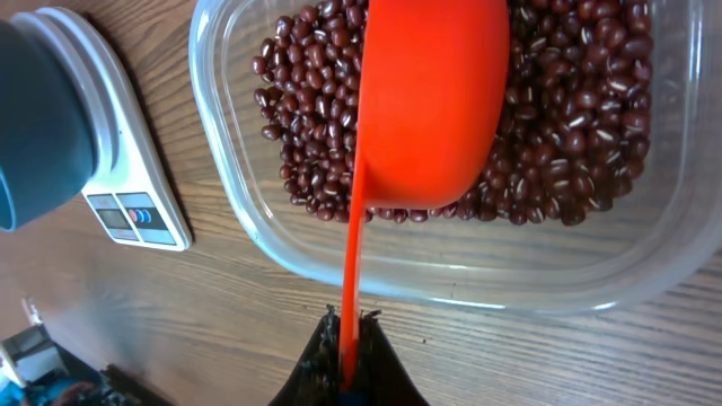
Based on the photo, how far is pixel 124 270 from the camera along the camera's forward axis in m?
0.47

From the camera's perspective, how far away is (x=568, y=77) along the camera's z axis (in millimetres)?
121

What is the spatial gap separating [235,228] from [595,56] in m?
0.26

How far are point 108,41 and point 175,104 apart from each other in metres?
0.09

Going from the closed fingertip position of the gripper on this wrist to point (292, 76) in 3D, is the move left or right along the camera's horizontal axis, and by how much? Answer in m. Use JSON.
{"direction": "left", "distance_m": 0.027}

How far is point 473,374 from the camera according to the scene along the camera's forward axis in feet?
0.71

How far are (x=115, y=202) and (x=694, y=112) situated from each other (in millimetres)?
422

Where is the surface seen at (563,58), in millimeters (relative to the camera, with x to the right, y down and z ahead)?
(68, -47, 120)

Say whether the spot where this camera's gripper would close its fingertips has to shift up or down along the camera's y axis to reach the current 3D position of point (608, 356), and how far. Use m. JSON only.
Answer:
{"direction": "down", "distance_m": 0.037}

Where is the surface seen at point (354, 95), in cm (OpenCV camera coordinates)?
(-0.1, -4.0, 13.9)

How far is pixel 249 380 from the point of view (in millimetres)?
383

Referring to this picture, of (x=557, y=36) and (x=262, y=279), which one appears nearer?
(x=557, y=36)

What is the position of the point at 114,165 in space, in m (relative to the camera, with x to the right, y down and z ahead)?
(-0.214, -0.032, 0.319)

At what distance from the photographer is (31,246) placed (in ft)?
2.32

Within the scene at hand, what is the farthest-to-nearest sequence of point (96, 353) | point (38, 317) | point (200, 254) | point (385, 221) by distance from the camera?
1. point (38, 317)
2. point (96, 353)
3. point (200, 254)
4. point (385, 221)

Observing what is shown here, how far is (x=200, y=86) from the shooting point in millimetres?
139

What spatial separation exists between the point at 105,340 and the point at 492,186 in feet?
2.49

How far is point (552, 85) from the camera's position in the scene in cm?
12.4

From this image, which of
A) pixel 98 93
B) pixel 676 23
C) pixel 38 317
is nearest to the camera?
pixel 676 23

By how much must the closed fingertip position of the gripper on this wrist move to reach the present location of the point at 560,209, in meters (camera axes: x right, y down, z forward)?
(0.066, -0.032, 0.024)

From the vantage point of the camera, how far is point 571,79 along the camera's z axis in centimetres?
11.9

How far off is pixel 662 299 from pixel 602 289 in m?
0.02

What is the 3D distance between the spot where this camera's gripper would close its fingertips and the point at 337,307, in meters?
0.17

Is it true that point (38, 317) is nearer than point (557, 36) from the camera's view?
No

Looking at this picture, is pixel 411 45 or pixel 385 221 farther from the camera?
pixel 385 221

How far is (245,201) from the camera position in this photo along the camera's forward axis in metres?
0.15

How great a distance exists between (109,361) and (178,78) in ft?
2.19
